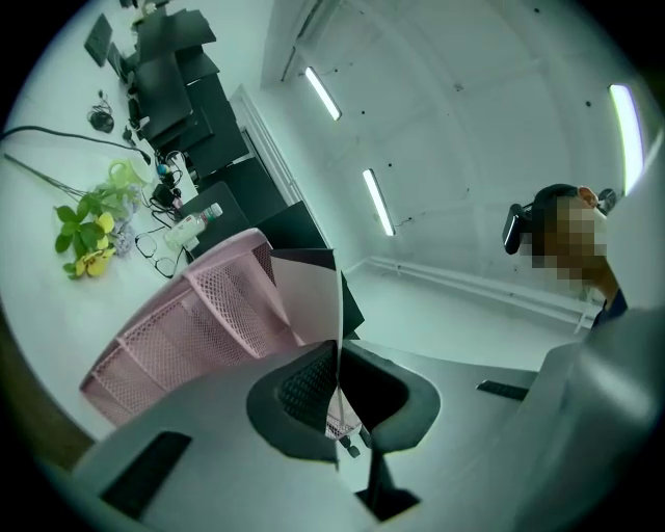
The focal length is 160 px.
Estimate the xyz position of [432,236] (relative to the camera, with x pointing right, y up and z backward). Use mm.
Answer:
(1719, 495, -2422)

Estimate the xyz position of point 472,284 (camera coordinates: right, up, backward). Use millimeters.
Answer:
(1889, -261, -1713)

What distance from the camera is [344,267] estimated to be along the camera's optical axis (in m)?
3.64

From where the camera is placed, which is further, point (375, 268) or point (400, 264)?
point (375, 268)

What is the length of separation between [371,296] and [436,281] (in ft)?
4.06

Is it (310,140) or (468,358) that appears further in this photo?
(310,140)

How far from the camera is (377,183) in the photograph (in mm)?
2176

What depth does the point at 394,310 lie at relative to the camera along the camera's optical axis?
2.49 meters

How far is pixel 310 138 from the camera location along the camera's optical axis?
2.90 meters

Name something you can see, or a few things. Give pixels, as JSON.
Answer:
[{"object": "organizer", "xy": [187, 317]}, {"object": "notebook", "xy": [307, 296]}]

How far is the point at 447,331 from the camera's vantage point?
5.713 ft

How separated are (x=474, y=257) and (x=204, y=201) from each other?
9.823 feet

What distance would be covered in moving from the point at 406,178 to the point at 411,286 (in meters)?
1.90

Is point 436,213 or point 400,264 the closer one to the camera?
point 436,213

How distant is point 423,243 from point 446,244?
1.502 ft

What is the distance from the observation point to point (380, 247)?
369.9cm

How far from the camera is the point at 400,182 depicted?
2.35 m

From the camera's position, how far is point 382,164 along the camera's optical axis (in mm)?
2391
